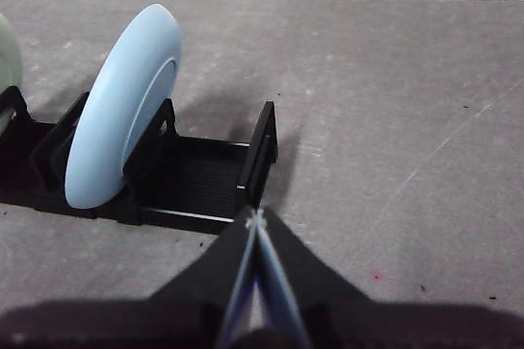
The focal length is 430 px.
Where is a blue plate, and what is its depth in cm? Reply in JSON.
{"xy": [135, 81], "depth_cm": 32.3}
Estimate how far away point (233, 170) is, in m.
0.463
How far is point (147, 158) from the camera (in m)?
0.441
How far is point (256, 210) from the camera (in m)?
0.421
